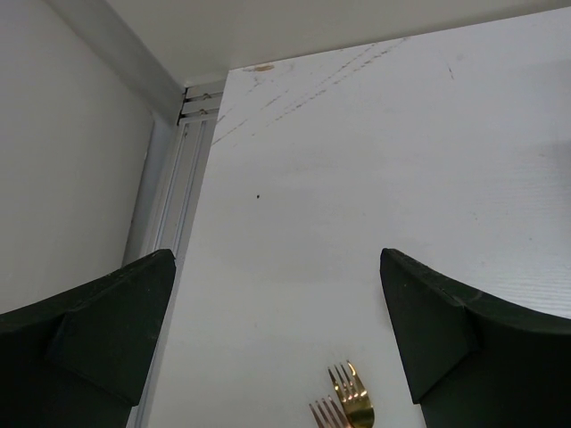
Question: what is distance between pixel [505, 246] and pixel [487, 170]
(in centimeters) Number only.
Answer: 7.5

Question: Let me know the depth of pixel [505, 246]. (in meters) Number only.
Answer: 0.297

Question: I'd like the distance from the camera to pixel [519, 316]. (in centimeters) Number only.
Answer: 7.4

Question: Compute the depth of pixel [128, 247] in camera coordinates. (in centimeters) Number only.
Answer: 52.7

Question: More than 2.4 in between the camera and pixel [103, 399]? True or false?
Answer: True.

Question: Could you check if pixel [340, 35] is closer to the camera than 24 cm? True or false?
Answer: False.

